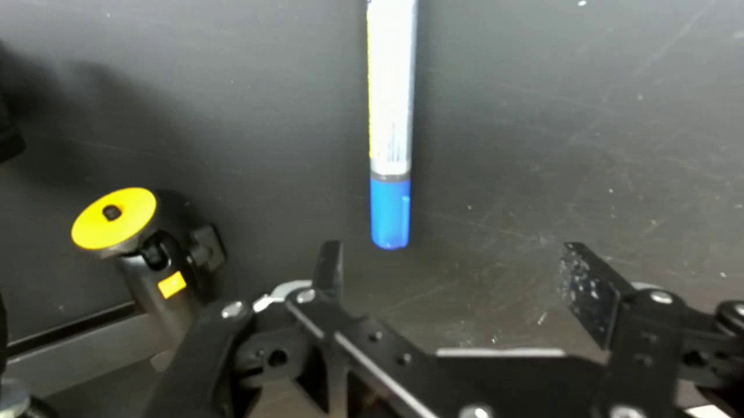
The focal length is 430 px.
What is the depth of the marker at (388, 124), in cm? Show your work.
Physical size: about 1.7 cm
Opposite edges: (369, 124), (411, 124)
Apparent size = 411 - 369 = 42 px
Depth = focal length * physical size / apparent size = 430 * 1.7 / 42 = 17.4 cm
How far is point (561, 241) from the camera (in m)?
0.215
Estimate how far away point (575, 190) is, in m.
0.202
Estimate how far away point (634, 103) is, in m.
0.182
